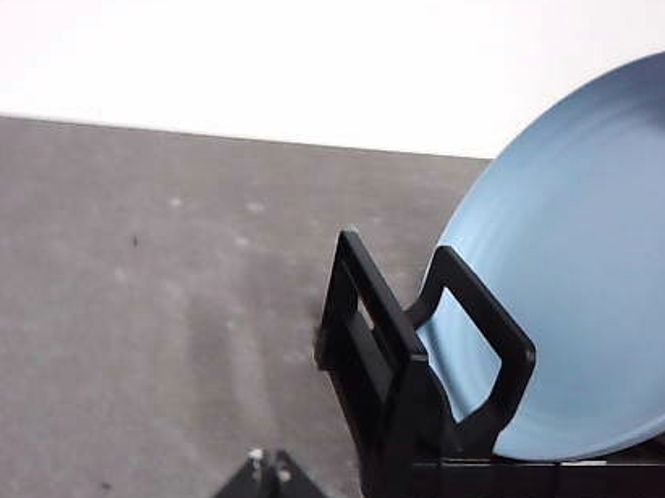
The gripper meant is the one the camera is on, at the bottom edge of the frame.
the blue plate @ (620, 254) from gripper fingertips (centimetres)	27.5
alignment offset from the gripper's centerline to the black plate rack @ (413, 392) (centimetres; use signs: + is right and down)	5.6, 5.2
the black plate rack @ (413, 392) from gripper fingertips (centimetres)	16.3
